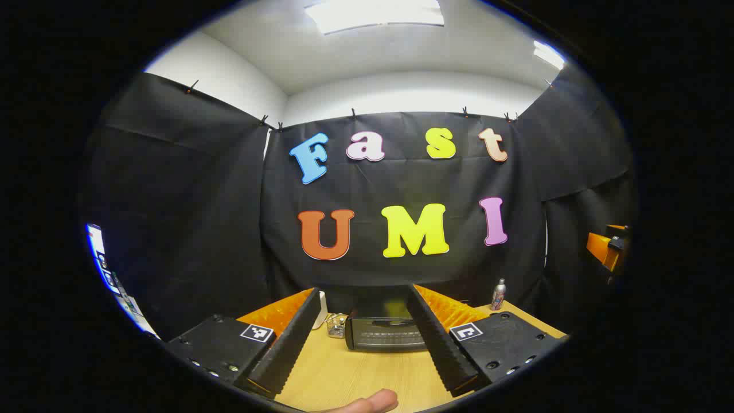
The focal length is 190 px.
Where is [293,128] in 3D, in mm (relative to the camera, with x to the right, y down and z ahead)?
(-492, -632, 1069)

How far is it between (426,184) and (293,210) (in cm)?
75.8

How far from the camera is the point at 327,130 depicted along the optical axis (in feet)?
3.481

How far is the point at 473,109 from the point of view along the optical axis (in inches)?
40.31

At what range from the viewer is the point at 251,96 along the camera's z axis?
3.653ft

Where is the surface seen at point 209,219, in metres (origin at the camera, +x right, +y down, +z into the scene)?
(-0.724, 0.051, 0.618)

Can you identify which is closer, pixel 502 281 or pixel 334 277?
pixel 502 281

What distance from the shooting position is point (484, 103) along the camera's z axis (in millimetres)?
1137

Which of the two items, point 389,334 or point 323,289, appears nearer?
point 389,334

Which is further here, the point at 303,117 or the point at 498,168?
the point at 303,117

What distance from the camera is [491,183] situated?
880 millimetres

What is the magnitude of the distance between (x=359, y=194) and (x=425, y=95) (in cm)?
131.6

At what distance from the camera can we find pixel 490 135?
0.912 meters

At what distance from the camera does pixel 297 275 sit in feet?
2.972

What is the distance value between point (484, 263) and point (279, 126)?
1627 millimetres

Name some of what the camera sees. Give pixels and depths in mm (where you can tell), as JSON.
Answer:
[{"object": "dark electric oven", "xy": [383, 332], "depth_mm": 427}, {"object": "small metal basket", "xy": [337, 325], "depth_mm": 561}, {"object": "wooden table", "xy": [356, 373]}]

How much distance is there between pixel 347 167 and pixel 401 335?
3.080ft

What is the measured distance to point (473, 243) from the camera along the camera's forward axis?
2.746 ft
